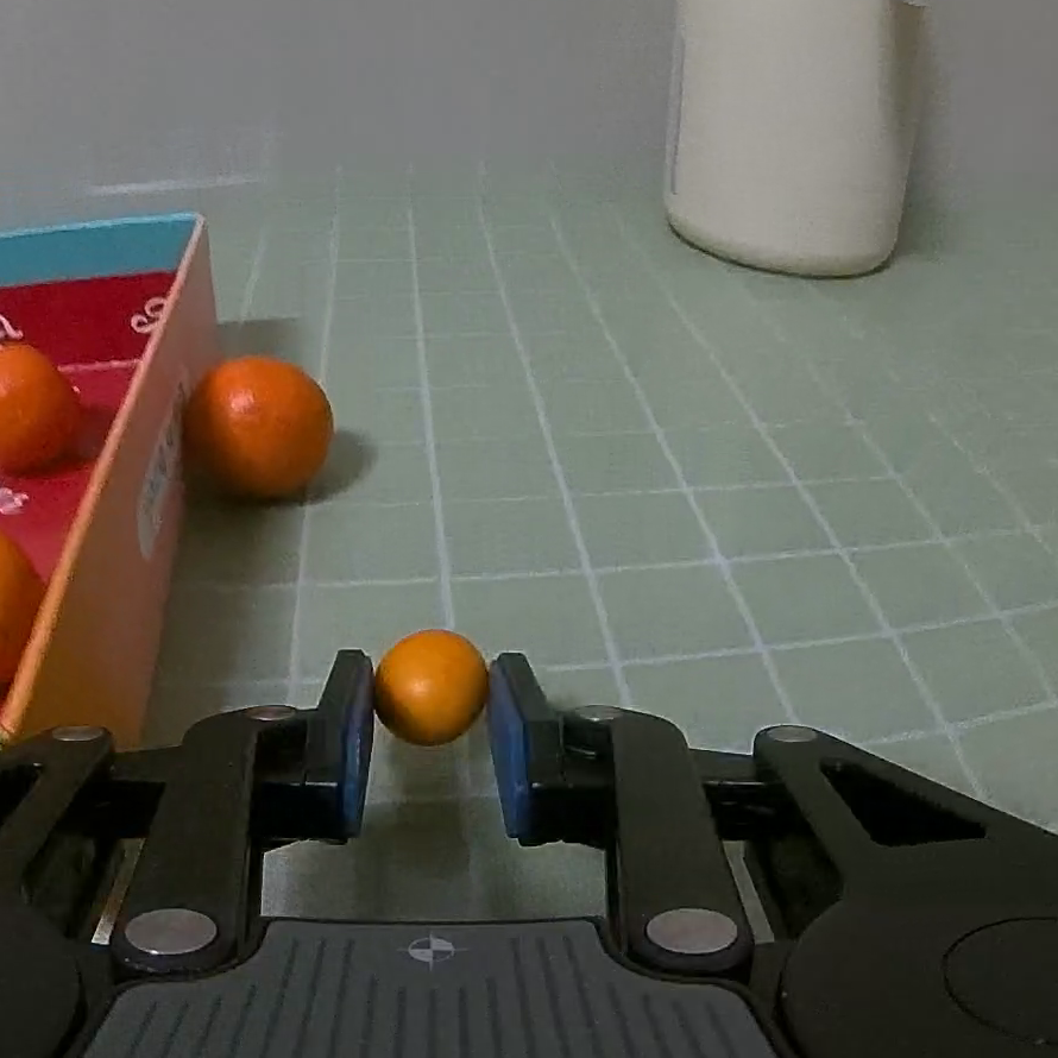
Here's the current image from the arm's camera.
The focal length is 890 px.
Where the larger orange at (258, 426) is the reference, is the small orange fruit at (430, 687) right or left of it in the photo?
A) left
B) right
B) right

Tell me the move, in the camera's own directions (left/right, up/down, forward/back), that brings the small orange fruit at (430, 687) to where the colourful cardboard box at (101, 592) is.
A) left: 2.4 inches, then up: 0.4 inches, then forward: 0.7 inches
B) right: 2.4 inches, then up: 0.4 inches, then forward: 0.7 inches
A) left: 2.4 inches, then up: 0.4 inches, then forward: 0.7 inches

Which direction in the image, down or up, should the larger orange at (258, 426) be moved toward the small orange fruit at (430, 687)?
A) up
B) down
B) down

For grasp planning: is the width of the larger orange at (258, 426) less than 0.8 inches?
A) No
B) Yes
A) No

How does the larger orange at (258, 426) compare with the colourful cardboard box at (101, 592) in distance from the camera? Pick closer or farther.
A) farther
B) closer
A) farther

